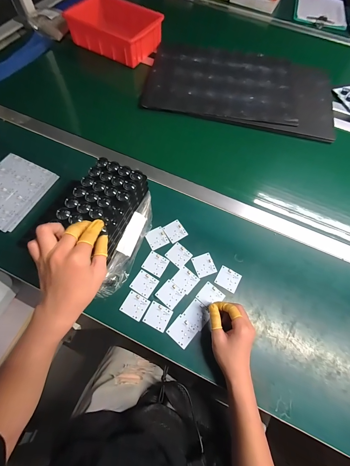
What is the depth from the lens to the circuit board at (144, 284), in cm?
46.0
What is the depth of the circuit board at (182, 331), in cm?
42.3
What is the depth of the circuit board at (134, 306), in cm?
44.0
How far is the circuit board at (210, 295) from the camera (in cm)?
44.9
